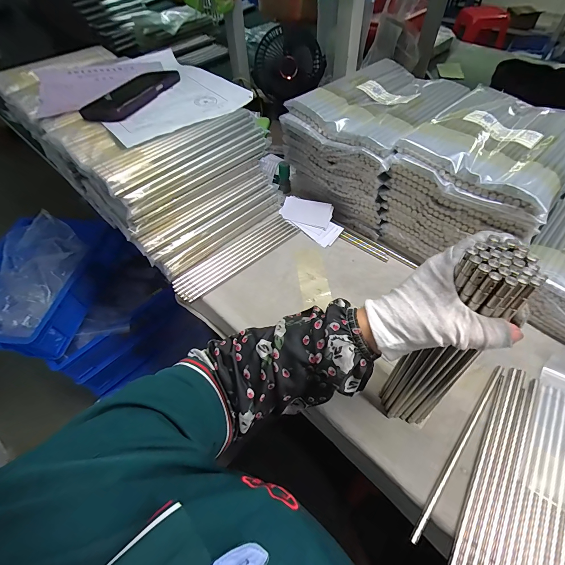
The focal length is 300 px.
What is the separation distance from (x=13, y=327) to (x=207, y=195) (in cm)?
64.0

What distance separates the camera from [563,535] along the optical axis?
288 millimetres

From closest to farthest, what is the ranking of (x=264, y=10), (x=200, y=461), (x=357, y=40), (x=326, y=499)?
1. (x=200, y=461)
2. (x=326, y=499)
3. (x=357, y=40)
4. (x=264, y=10)

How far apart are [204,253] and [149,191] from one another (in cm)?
13.6

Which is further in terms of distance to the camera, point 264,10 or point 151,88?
point 264,10

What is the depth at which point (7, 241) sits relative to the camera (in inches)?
28.28

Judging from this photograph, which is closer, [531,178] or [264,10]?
[531,178]

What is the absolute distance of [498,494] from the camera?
1.012 feet

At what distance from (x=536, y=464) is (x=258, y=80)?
83.2 centimetres

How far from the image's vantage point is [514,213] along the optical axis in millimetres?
345

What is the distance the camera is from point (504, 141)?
0.395m

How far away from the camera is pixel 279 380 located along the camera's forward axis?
0.903 ft

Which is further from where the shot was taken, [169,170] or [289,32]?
[289,32]

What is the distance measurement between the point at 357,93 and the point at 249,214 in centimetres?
25.3

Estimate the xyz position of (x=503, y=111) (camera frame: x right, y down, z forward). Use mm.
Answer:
(323, -249, 444)

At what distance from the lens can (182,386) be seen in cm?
26.2

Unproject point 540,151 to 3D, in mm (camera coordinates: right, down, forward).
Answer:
(314, -160, 370)

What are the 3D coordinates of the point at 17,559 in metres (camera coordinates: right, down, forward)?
(-0.113, 0.118, 0.129)

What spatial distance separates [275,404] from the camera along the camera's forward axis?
0.299 meters

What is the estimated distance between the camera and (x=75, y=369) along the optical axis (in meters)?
0.784

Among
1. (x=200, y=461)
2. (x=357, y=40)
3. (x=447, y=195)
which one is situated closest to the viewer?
(x=200, y=461)

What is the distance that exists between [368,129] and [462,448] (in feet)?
1.334

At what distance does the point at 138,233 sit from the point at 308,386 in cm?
31.5
